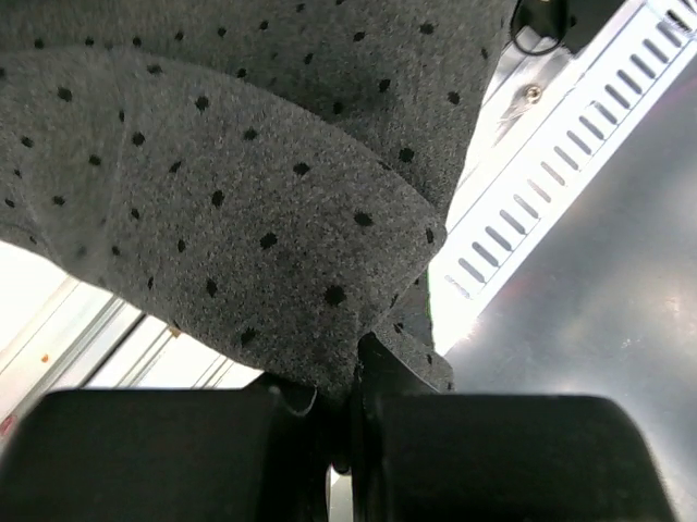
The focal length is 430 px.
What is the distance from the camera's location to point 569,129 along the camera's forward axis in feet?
0.73

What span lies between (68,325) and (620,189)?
0.952 ft

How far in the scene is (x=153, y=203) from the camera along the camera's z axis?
12.4cm

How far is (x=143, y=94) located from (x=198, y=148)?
31 mm

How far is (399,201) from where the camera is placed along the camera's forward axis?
11.4cm

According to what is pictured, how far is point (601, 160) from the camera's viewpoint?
0.735ft

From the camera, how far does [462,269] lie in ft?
0.71

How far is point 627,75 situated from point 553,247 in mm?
101

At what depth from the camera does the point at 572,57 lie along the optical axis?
0.22m

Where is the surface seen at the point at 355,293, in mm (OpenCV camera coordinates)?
(1, 6, 97)

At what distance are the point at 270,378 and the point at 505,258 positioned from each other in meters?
0.17

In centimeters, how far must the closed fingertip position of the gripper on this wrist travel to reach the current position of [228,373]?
9.0

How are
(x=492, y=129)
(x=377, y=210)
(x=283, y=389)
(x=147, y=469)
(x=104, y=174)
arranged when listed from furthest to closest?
(x=492, y=129)
(x=104, y=174)
(x=377, y=210)
(x=283, y=389)
(x=147, y=469)

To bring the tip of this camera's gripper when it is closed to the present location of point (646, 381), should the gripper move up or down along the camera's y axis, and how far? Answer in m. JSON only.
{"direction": "down", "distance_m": 0.044}

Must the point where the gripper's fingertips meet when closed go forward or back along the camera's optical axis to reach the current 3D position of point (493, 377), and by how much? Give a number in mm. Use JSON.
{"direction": "forward", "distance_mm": 71}

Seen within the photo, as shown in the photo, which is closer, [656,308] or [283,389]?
[283,389]

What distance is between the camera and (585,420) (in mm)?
34

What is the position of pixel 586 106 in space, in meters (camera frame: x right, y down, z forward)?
(0.126, -0.085, 0.223)

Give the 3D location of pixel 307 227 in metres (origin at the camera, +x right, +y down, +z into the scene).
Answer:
(-0.010, -0.009, 0.105)

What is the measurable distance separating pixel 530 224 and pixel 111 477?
0.735ft

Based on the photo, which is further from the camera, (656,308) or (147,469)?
(656,308)

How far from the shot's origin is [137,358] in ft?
0.67

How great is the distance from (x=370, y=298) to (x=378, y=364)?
0.01m

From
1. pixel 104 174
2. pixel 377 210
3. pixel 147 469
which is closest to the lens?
pixel 147 469

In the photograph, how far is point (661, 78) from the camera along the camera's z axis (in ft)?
0.74

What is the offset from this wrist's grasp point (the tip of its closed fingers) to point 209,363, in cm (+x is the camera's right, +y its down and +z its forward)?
(-6.7, 2.9, 5.8)

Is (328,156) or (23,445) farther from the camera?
(328,156)
